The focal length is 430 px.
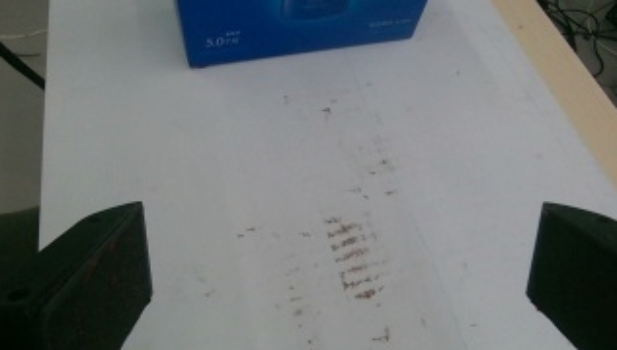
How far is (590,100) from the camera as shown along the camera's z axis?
485 millimetres

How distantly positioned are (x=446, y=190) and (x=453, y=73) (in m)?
0.148

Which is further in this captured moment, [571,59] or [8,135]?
[8,135]

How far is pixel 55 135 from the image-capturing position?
373mm

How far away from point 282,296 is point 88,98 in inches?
10.27

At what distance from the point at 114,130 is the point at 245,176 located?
12.9 centimetres

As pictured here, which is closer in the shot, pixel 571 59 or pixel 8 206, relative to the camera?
pixel 571 59

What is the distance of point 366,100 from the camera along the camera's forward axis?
1.409ft

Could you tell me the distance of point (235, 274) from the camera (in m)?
0.325

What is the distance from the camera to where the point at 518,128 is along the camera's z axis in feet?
1.415

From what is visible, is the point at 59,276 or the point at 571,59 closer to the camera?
the point at 59,276

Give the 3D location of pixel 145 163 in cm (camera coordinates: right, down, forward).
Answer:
(-14.3, -1.0, 36.8)

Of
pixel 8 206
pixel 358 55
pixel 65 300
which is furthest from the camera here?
pixel 8 206

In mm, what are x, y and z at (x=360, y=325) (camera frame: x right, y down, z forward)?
(39, 113, 315)

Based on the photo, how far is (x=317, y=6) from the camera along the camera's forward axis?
40.6cm

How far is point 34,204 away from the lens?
3.373 ft

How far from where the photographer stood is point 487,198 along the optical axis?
1.263 feet

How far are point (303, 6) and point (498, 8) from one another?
0.296 meters

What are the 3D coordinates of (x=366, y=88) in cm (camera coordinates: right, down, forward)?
(5.8, -8.7, 43.7)

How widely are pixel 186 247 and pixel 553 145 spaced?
36.2 centimetres

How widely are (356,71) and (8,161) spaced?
1051mm

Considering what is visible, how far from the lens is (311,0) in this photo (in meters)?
0.399

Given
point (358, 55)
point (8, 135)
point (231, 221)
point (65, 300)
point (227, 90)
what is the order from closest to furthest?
point (65, 300) → point (231, 221) → point (227, 90) → point (358, 55) → point (8, 135)
